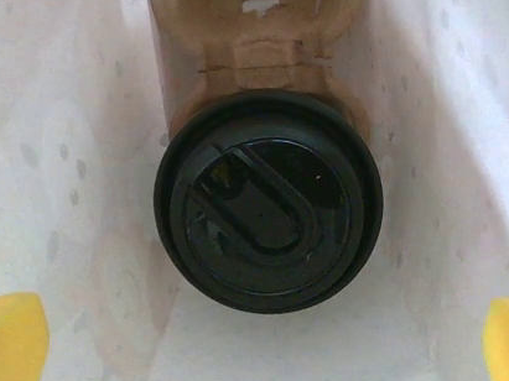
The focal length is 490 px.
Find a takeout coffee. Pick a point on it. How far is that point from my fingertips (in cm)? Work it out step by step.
Where the fingertips would meet: pixel (265, 319), depth: about 9.3 cm
Takeout coffee: pixel (269, 217), depth: about 17.5 cm
Forward = object depth - fingertip depth = 17.5 - 9.3 = 8.2 cm
Right of the fingertips: about 0.2 cm
Down from the fingertips: about -0.5 cm
Straight-line distance = sqrt(forward^2 + right^2 + down^2) = sqrt(8.2^2 + 0.2^2 + (-0.5)^2) = 8.2 cm
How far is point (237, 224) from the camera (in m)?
0.176
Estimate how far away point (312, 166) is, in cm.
17.1
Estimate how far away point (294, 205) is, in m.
0.174
